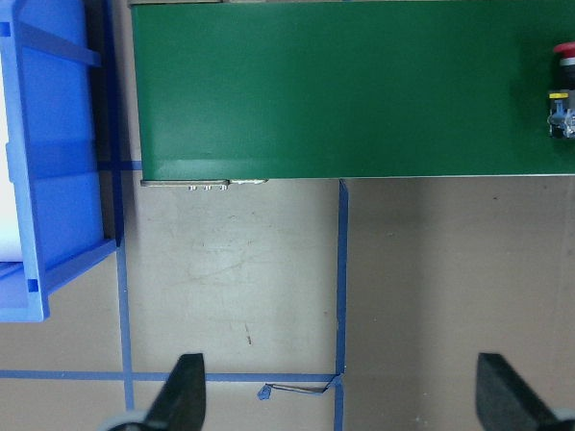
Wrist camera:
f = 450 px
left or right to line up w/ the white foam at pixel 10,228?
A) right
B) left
B) left
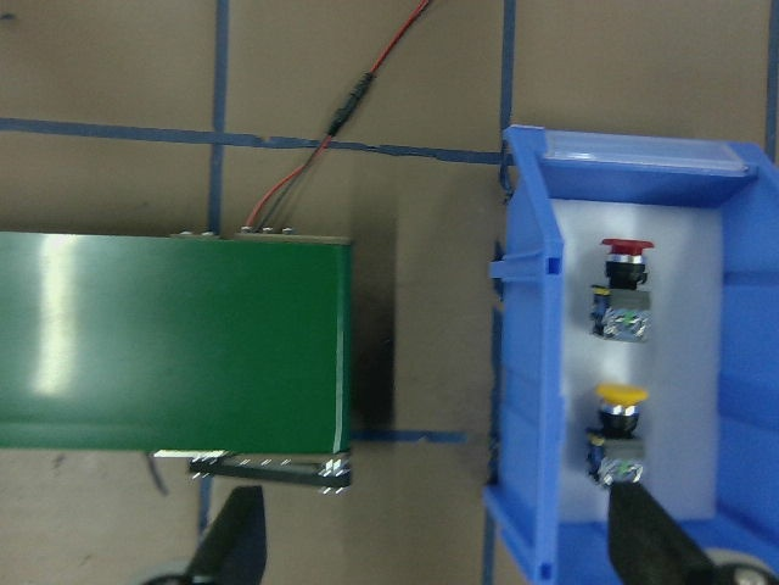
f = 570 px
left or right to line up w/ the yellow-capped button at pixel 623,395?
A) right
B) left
A) right
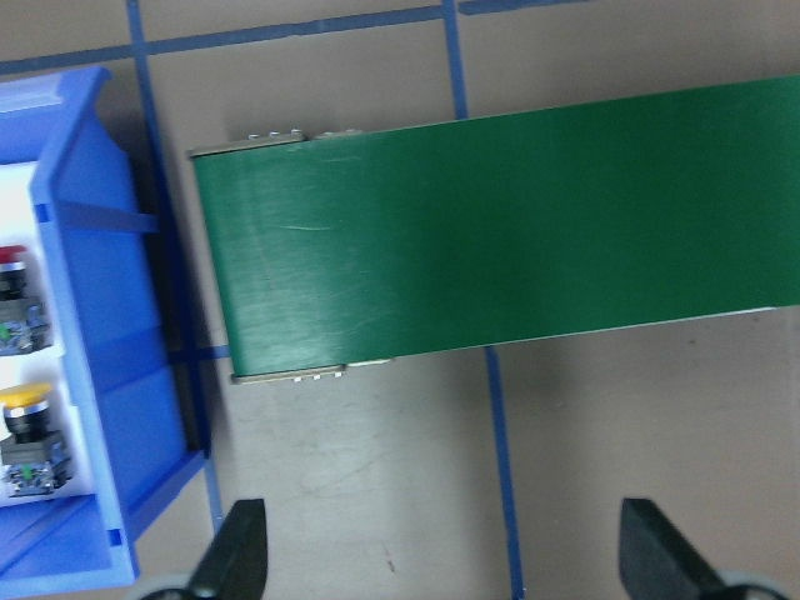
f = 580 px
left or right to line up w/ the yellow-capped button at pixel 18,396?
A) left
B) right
A) left
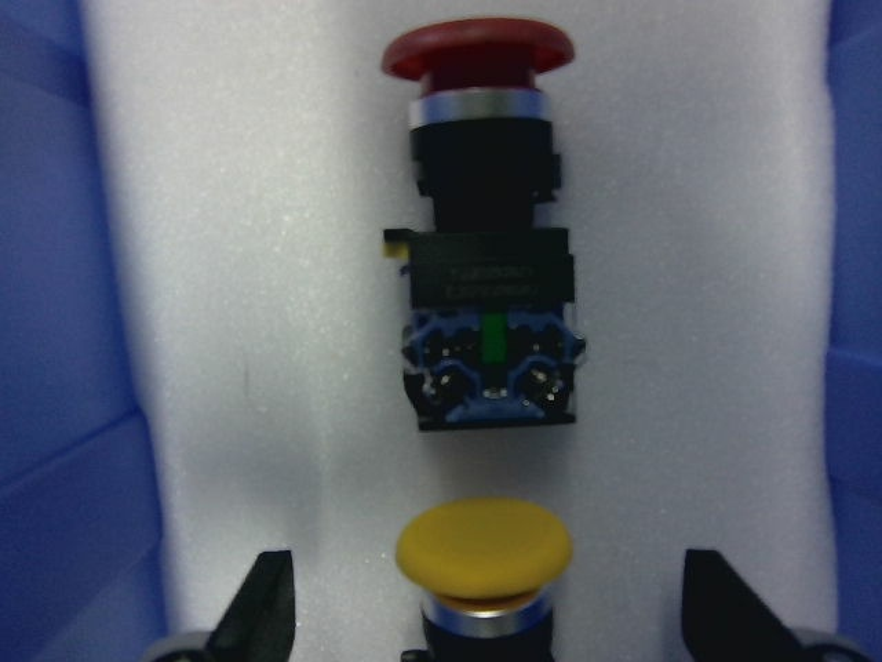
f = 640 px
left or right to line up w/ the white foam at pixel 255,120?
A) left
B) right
A) left
